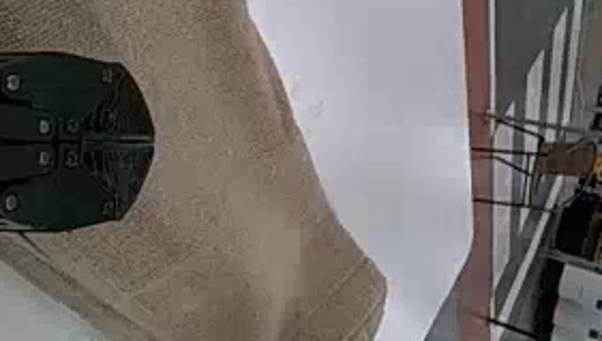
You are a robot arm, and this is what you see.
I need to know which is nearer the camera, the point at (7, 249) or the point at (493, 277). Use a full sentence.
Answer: Comparing how far the point at (7, 249) and the point at (493, 277) are from the camera, the nearer is the point at (7, 249).
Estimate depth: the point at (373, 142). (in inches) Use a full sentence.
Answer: The photo places the point at (373, 142) at a depth of 17.5 inches.
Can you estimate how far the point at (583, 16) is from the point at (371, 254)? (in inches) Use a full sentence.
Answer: The Euclidean distance from the point at (371, 254) to the point at (583, 16) measures 260.1 inches.
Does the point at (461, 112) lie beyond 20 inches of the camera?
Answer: yes
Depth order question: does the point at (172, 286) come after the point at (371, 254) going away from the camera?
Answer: no
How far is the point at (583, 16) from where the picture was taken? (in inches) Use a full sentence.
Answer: From the lens, the point at (583, 16) is about 224.1 inches away.
